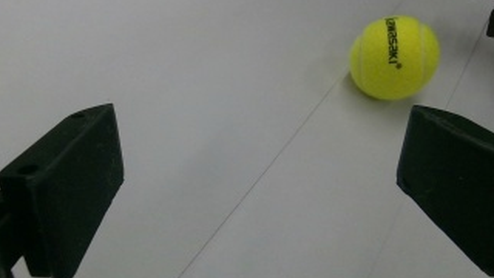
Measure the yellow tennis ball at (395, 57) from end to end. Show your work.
Real size: about 6.3 cm
Edges: (395, 16), (395, 99)
Apparent size = 99 - 16 = 83 px
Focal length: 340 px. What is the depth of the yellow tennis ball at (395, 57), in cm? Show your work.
Depth = focal length * real size / apparent size = 340 * 6.3 / 83 = 25.8 cm
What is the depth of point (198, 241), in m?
0.202
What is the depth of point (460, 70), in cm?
33.6
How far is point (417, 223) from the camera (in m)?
0.231
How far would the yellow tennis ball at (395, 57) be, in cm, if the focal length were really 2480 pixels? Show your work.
Depth = focal length * real size / apparent size = 2480 * 6.3 / 83 = 188.2 cm
